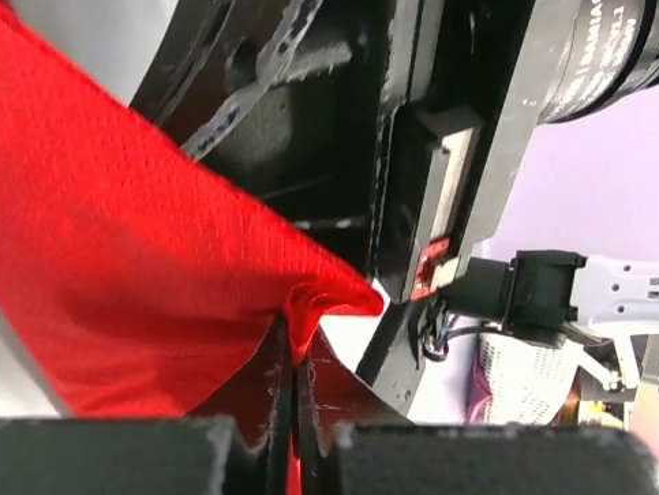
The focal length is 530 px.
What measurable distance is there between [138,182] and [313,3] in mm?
47

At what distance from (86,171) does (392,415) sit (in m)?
0.071

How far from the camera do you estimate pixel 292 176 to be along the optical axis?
0.121 metres

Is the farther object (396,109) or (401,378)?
(401,378)

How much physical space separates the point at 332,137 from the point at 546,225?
0.773m

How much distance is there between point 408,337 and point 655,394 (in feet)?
2.695

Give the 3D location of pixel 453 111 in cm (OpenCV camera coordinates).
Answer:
(2.3, -2.5, 9.9)

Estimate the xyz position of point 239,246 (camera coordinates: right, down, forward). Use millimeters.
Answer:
(-19, 0, 114)

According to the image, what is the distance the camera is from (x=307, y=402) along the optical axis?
85 mm

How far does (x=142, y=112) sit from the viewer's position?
0.376ft

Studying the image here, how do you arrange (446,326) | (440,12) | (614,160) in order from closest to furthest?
(440,12)
(446,326)
(614,160)

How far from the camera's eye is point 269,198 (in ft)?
0.402

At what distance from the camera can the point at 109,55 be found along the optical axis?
143 millimetres

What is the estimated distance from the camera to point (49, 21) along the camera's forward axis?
12.5 centimetres

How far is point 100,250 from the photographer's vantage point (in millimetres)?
108

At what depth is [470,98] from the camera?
100 mm

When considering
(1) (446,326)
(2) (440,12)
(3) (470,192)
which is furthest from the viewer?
(1) (446,326)

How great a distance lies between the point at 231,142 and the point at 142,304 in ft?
0.142

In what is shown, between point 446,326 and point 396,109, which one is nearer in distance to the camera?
point 396,109

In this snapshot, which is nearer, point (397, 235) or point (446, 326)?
point (397, 235)

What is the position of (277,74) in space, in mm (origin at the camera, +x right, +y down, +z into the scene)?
(-8, -28, 86)

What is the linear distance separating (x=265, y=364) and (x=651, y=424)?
1208 millimetres

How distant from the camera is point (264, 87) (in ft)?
0.290
